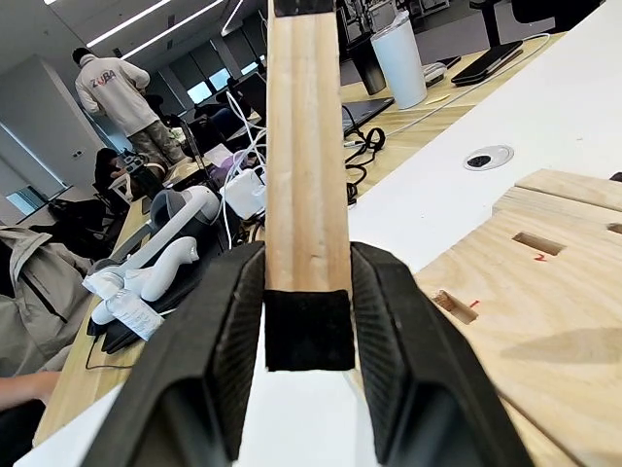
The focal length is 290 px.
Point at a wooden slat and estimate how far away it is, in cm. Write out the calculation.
Position in the image: (307, 243)
Edge pixels: (268, 147), (341, 145)
Size in the image = √((341 − 268)² + (147 − 145)²) = 73 px
Physical size ≈ 2.6 cm
Depth = focal length × physical size ÷ size in the image = 290 × 2.6 ÷ 73 = 10.3 cm
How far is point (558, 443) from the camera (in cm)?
14.7
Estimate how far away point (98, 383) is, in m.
0.436
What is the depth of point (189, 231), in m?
0.590
